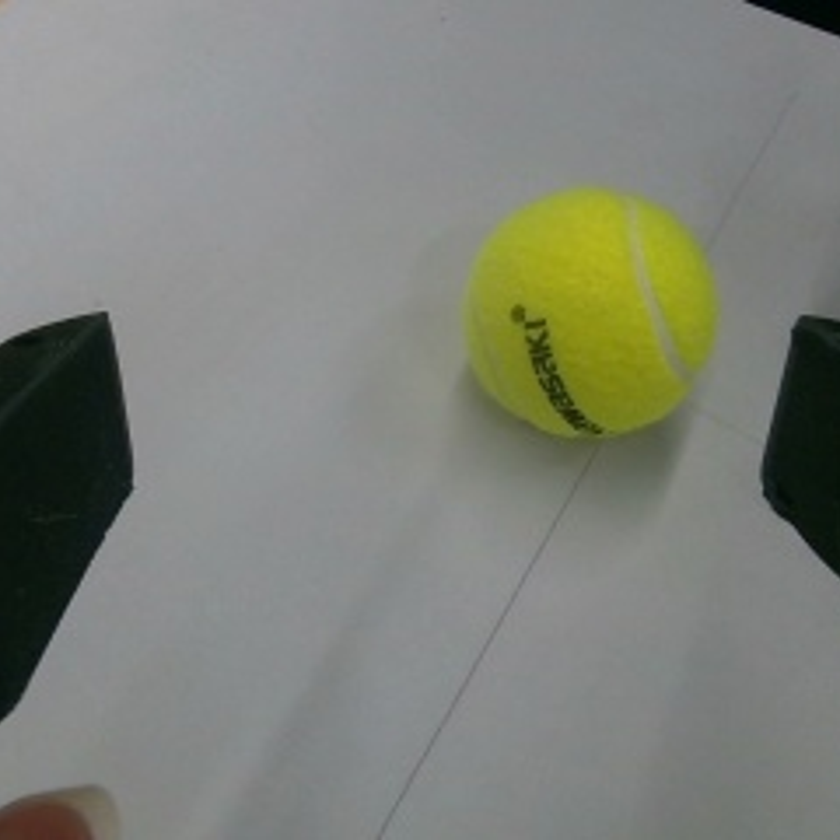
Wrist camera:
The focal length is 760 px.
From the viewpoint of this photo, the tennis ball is 6.9 inches away.
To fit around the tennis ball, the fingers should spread 2.4 inches.
